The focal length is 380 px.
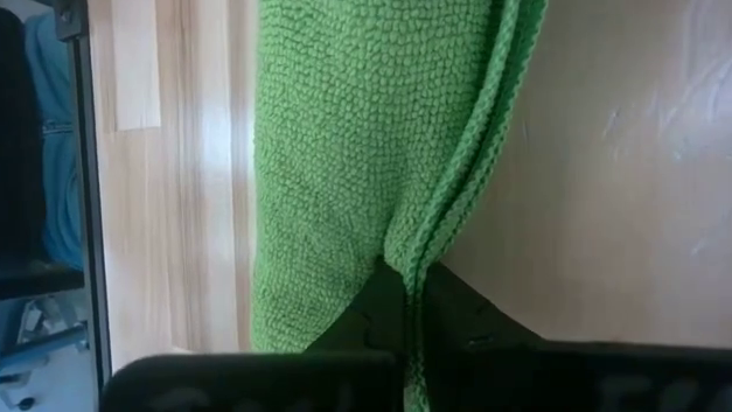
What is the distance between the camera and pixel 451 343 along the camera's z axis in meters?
0.065

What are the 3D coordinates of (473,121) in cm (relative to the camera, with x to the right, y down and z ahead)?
(2.6, -2.1, 9.3)

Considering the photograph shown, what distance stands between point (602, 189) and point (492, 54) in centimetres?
4.2

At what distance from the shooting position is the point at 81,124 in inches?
7.46

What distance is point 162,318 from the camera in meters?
0.171

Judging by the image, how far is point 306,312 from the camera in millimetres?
113

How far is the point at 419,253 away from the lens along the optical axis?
0.093 m

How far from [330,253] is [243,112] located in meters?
0.067

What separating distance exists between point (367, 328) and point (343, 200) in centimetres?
4.6

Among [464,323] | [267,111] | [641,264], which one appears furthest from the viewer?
[267,111]

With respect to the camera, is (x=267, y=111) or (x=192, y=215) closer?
(x=267, y=111)

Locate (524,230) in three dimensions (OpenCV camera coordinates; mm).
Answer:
(41, 6, 98)

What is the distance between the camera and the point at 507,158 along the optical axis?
98mm

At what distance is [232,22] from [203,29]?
0.051 feet

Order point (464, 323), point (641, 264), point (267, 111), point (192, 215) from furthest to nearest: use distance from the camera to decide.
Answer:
point (192, 215) > point (267, 111) > point (641, 264) > point (464, 323)

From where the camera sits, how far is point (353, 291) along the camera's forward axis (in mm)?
108

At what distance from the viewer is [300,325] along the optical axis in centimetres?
11.4

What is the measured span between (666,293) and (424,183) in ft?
0.197

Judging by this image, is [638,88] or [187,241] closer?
[638,88]

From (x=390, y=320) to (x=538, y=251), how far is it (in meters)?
0.050

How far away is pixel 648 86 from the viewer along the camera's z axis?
84mm

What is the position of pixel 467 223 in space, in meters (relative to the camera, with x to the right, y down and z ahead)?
(0.028, 0.005, 0.104)

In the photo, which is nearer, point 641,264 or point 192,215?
point 641,264
